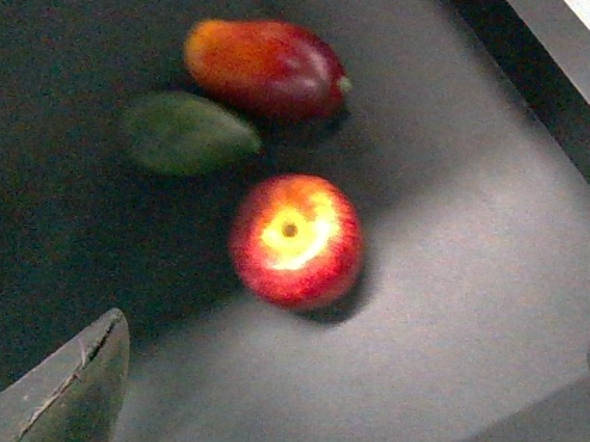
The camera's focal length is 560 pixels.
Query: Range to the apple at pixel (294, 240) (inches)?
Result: about 12.2 inches
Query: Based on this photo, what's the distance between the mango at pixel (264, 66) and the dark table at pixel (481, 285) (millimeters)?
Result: about 189 millimeters
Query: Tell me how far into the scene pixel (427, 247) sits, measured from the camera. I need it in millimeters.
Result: about 344 millimeters
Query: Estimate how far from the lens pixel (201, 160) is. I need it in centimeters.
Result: about 36.5 centimeters
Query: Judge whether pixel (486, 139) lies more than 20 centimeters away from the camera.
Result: yes
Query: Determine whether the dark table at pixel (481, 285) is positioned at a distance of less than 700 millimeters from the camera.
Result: yes
